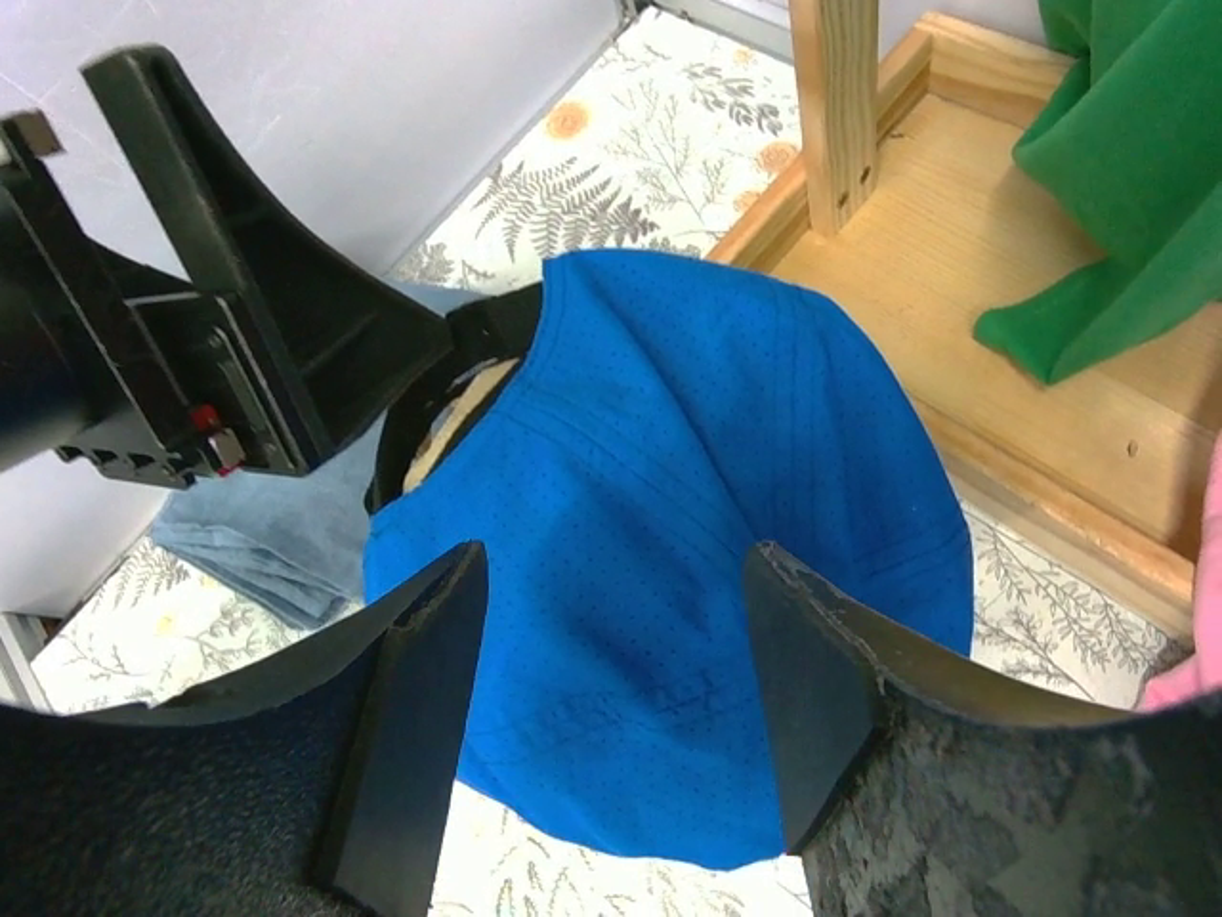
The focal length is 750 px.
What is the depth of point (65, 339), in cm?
17.4
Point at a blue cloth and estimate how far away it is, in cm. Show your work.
Location: (697, 411)
Opposite edges: (516, 811), (848, 322)
Size in pixels = √((848 − 516)² + (811 − 322)²) = 591 px
True size ≈ 17.0 cm
Distance from the camera = focal length × true size ÷ size in pixels = 750 × 17.0 ÷ 591 = 21.6 cm
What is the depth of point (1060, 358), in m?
0.358
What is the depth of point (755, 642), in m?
0.144
